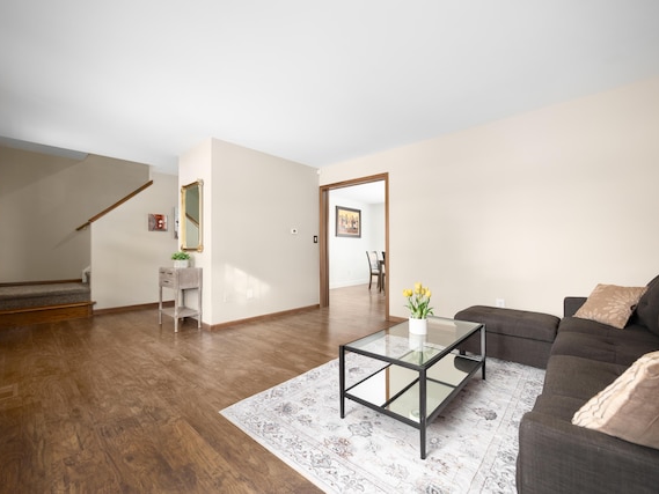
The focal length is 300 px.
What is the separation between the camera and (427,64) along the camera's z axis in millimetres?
2327

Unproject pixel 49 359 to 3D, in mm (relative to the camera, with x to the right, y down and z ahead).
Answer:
(-2561, 1025, 2626)

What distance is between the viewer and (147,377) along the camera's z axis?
2.28 metres

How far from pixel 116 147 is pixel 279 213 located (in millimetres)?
2381

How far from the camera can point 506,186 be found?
10.9ft

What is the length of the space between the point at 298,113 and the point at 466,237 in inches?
94.1

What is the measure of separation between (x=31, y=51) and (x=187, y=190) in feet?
7.15

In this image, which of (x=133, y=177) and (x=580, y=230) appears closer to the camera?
(x=580, y=230)

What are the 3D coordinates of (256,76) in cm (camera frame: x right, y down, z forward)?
(-60, -140, 243)

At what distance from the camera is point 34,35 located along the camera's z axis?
189cm

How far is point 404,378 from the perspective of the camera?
200 centimetres

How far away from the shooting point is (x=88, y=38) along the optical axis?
193cm

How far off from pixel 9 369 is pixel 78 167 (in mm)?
4433

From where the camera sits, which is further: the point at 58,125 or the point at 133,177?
the point at 133,177

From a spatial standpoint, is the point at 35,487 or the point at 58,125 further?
the point at 58,125

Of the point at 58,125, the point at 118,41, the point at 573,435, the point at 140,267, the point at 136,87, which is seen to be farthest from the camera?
the point at 140,267

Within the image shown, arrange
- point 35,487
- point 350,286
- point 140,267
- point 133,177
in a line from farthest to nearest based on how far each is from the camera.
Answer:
1. point 350,286
2. point 133,177
3. point 140,267
4. point 35,487

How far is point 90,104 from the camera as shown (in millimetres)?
2790

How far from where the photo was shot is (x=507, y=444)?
1.53 metres

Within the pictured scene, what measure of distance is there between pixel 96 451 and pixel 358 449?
1.30 meters

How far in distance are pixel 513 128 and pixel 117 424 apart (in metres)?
4.26

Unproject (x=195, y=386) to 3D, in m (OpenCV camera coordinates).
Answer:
(-0.99, 1.03, 2.15)

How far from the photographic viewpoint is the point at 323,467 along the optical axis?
1.37 meters
